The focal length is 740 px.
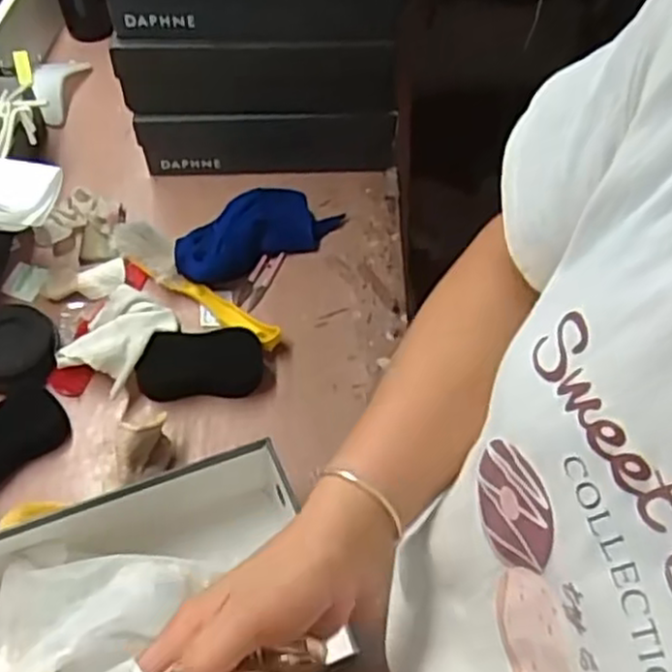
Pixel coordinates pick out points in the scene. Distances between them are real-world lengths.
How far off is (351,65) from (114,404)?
428 mm

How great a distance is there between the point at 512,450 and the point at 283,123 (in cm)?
60.7

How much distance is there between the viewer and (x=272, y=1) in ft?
2.291

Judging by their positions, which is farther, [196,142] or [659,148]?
[196,142]

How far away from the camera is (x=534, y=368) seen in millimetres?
312

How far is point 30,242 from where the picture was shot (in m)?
0.811

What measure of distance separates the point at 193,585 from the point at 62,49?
2.538 feet

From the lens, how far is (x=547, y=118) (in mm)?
392

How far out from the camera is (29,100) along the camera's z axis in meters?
0.816

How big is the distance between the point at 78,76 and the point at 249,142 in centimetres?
30.3

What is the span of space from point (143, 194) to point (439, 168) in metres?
0.625

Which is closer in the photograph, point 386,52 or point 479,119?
point 386,52

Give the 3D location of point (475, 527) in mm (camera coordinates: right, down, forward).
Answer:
(64, 89, 360)

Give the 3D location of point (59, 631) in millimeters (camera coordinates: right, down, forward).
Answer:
(-206, 220, 540)

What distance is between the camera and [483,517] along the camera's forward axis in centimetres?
34.9

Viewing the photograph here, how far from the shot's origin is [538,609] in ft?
1.037

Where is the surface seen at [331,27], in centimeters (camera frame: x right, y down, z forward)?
(-0.6, -30.7, 73.3)

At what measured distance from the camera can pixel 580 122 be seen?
1.132ft

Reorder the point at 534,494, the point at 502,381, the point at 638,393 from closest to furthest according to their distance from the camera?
the point at 638,393 → the point at 534,494 → the point at 502,381

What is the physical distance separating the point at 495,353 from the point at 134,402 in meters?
0.440

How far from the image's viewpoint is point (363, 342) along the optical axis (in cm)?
78.1

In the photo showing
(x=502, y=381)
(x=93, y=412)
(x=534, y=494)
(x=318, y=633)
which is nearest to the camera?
(x=534, y=494)

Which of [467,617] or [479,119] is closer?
[467,617]
